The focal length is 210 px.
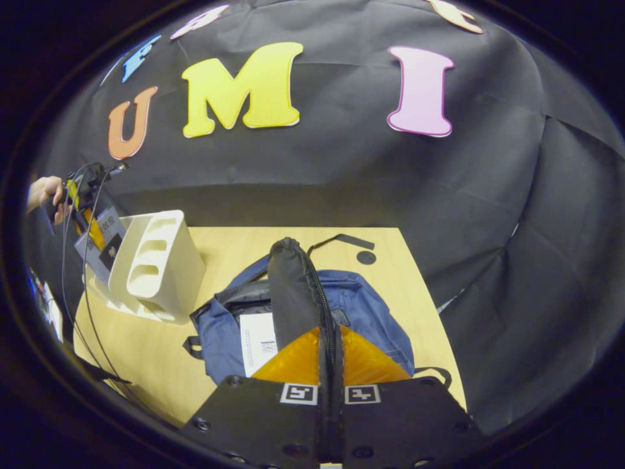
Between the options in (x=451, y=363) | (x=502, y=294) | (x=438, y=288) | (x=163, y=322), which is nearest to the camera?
(x=451, y=363)

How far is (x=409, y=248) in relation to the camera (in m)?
0.712

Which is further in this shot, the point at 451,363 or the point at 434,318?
the point at 434,318

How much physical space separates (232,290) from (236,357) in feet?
0.606

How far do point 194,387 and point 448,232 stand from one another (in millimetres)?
878

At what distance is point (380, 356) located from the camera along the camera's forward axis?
92 mm

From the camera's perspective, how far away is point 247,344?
35.5 cm

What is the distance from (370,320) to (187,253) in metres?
0.460

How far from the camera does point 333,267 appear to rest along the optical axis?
0.577 meters

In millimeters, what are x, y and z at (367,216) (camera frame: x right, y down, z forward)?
(177, -69, 678)

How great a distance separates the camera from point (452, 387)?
25.7 cm

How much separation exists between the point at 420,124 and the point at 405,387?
575 mm

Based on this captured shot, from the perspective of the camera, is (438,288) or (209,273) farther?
(438,288)

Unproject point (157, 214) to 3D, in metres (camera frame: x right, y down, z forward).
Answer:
(-0.405, -0.071, 0.451)

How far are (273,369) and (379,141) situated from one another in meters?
0.559

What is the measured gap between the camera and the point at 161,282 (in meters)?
0.331

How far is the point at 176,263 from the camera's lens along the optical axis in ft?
1.334

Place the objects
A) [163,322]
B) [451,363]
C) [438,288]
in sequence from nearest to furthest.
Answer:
1. [451,363]
2. [163,322]
3. [438,288]

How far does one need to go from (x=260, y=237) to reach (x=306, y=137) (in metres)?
0.378

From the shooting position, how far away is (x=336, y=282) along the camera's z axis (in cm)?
46.8

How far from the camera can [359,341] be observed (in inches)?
4.38

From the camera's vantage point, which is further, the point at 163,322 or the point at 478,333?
the point at 478,333

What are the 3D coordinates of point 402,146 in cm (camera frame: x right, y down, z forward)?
(22.3, -26.5, 47.8)
